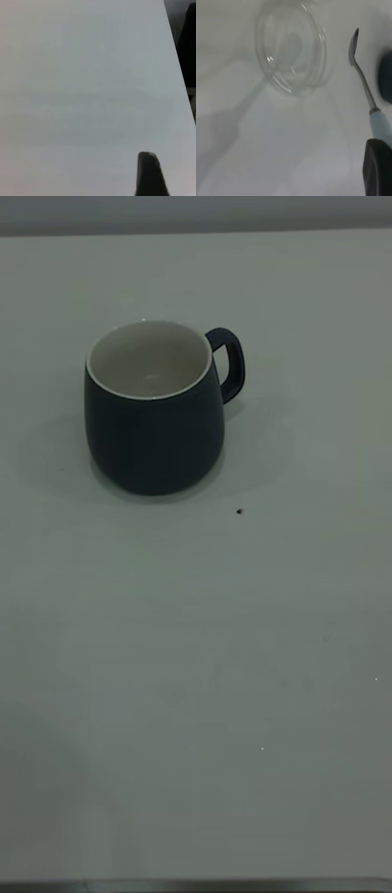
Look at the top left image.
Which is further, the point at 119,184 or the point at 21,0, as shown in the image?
the point at 21,0

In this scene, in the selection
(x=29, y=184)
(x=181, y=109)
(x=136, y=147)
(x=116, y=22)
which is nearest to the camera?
(x=29, y=184)

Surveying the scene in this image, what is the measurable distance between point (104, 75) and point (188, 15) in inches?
17.09

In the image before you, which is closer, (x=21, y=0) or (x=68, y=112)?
(x=68, y=112)

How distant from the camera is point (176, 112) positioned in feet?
1.781

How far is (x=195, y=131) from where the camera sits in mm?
525

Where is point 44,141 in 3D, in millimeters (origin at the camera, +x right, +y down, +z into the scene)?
(-96, 78, 482)

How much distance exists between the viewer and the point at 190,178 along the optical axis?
18.69 inches

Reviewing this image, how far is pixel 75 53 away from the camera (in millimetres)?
593

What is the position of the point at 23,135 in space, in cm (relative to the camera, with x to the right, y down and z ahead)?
(-13.3, 6.8, 48.3)

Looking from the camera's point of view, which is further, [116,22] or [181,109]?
[116,22]

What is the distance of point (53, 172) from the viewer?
455 millimetres

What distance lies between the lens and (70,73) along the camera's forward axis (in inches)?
22.22

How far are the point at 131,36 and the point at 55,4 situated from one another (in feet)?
0.671

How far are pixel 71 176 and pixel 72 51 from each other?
0.275 metres

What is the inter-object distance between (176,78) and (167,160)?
0.191m

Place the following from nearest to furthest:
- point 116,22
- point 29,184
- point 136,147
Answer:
point 29,184 < point 136,147 < point 116,22

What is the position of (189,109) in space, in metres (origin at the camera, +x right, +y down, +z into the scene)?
(0.188, 0.022, 0.551)

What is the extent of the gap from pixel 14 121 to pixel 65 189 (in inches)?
6.17

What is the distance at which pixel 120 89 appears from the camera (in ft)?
1.825

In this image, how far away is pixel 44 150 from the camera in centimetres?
47.4

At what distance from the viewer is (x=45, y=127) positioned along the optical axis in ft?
1.627

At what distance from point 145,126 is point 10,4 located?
434 mm
